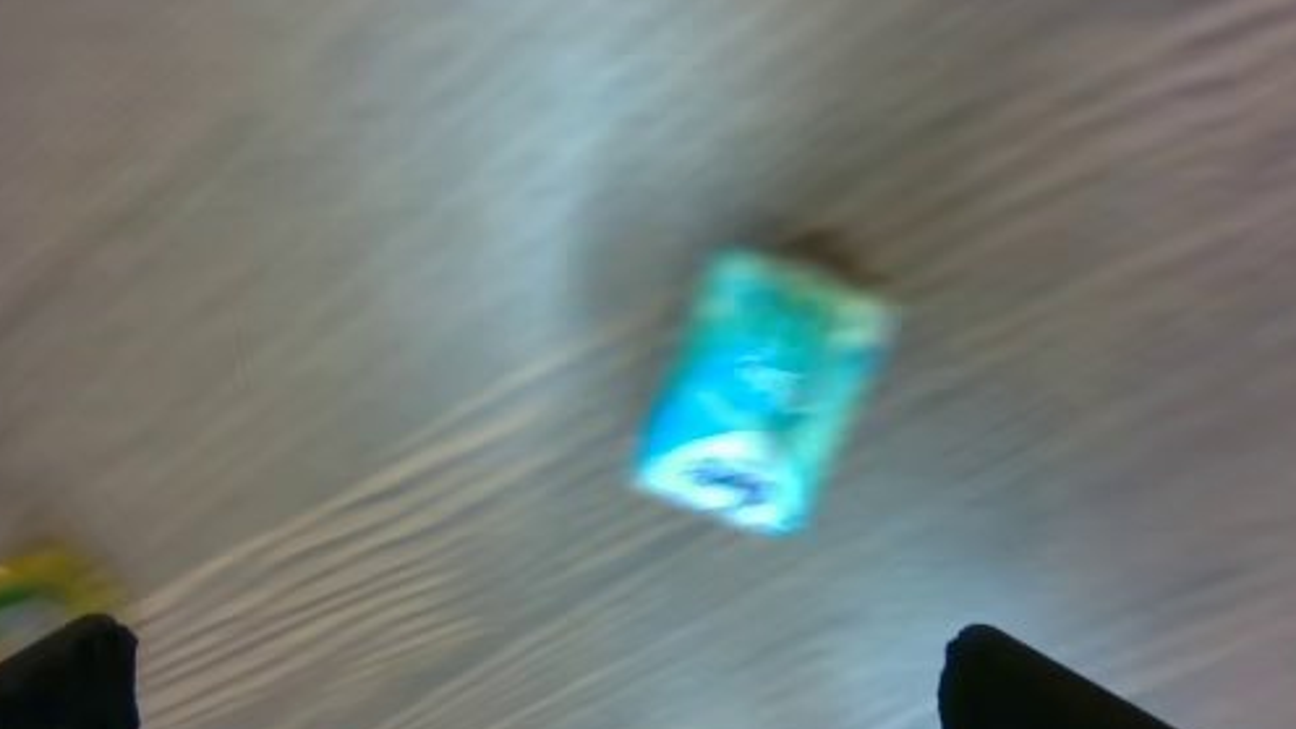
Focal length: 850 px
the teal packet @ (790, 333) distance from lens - 21.8 centimeters
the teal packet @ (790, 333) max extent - 7.2 centimeters
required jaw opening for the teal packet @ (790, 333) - 4.8 centimeters
